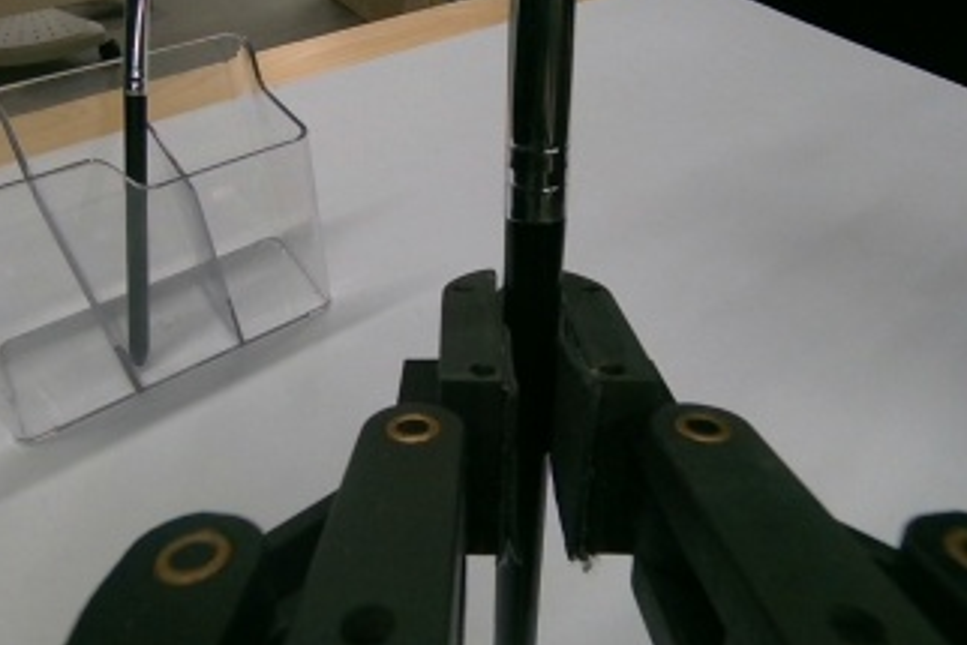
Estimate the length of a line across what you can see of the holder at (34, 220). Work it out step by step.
True size ≈ 11.7 cm
Edges: (44, 80), (121, 401)
Size in pixels = √((121 − 44)² + (401 − 80)²) = 330 px
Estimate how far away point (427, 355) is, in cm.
26.5
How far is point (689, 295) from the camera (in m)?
0.294
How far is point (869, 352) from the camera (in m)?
0.271
